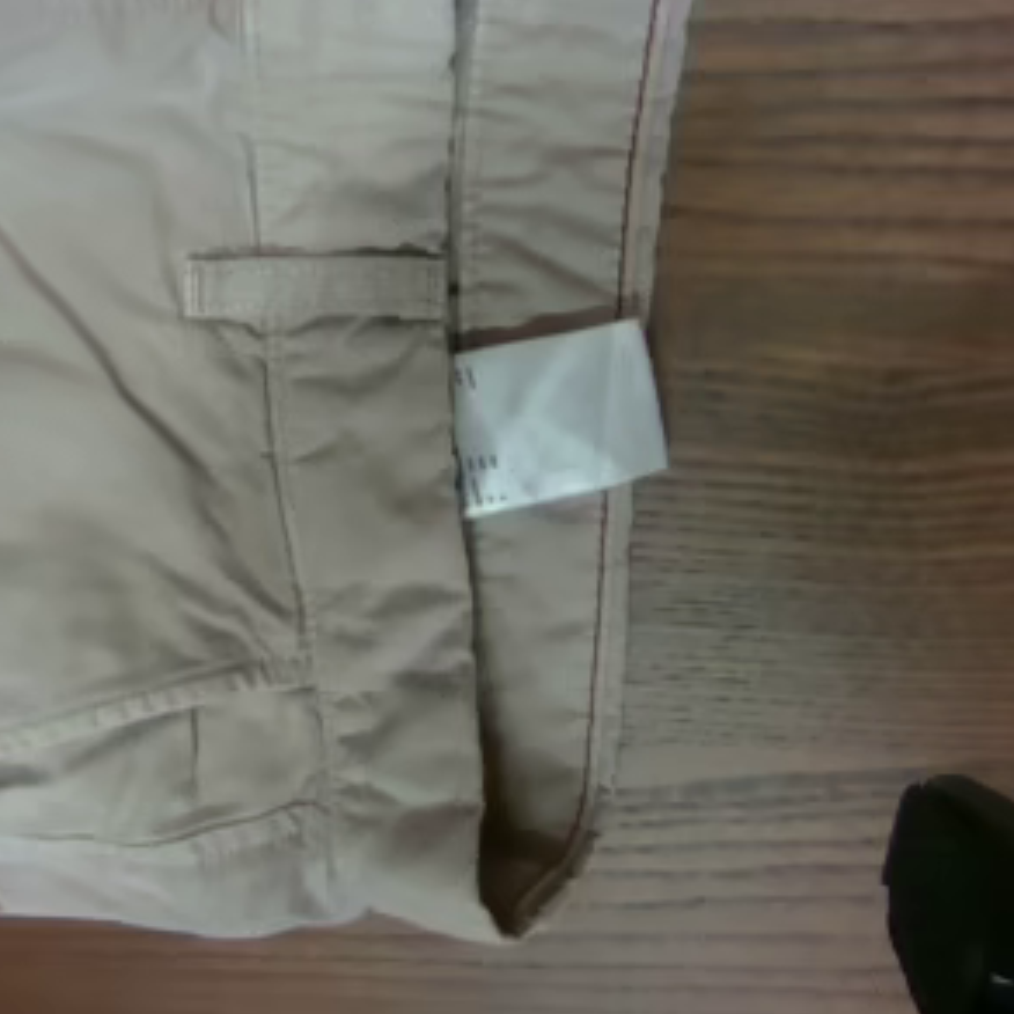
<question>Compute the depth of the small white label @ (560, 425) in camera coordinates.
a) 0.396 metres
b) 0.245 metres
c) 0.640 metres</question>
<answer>b</answer>
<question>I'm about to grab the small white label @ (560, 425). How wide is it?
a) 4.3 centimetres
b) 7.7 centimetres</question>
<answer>a</answer>
